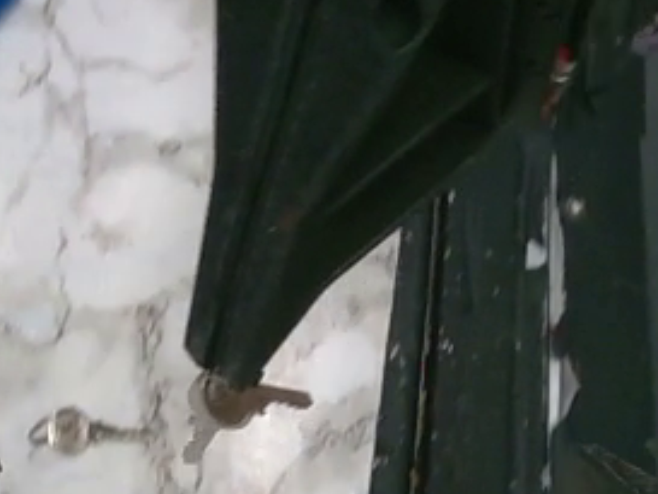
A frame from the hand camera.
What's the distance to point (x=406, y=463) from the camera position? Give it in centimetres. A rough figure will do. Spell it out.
forty-three centimetres

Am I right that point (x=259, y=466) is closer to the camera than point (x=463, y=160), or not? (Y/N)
N

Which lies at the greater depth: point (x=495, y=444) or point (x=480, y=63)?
point (x=495, y=444)

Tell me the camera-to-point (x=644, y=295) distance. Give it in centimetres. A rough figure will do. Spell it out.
fifty-two centimetres

